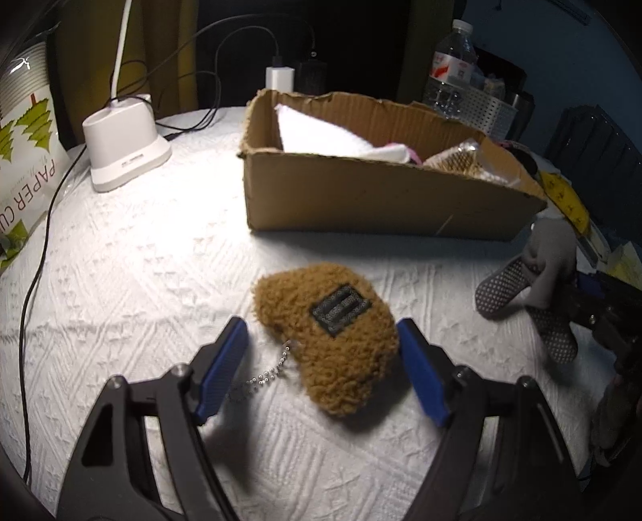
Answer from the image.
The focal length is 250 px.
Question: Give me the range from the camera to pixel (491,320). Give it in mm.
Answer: Approximately 141 mm

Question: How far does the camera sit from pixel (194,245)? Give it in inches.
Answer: Approximately 5.9 in

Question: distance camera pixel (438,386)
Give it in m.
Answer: Approximately 0.065 m

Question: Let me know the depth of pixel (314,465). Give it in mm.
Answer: Approximately 82 mm

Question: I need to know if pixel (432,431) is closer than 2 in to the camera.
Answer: No

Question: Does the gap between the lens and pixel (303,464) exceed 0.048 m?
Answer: Yes

